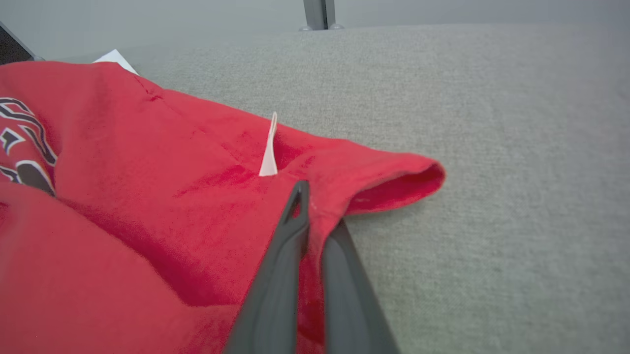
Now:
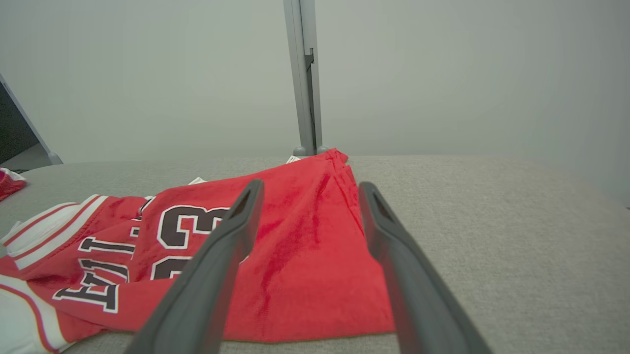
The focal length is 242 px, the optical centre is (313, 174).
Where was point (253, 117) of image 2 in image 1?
out of view
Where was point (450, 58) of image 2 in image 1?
out of view
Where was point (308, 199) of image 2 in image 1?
moved
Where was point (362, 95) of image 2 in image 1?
out of view
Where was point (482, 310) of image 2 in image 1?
[559, 293]
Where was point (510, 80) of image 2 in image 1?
out of view
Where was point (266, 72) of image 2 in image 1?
out of view
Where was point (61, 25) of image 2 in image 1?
out of view
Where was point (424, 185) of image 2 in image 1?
[479, 65]
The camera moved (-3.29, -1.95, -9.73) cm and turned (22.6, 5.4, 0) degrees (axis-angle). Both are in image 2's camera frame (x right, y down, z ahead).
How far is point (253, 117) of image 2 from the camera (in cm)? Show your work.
In image 1: out of view, so can't triangulate
Depth by eye ≈ 67.8 cm
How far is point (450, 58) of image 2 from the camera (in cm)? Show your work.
In image 1: out of view, so can't triangulate
Depth by eye ≈ 53.0 cm
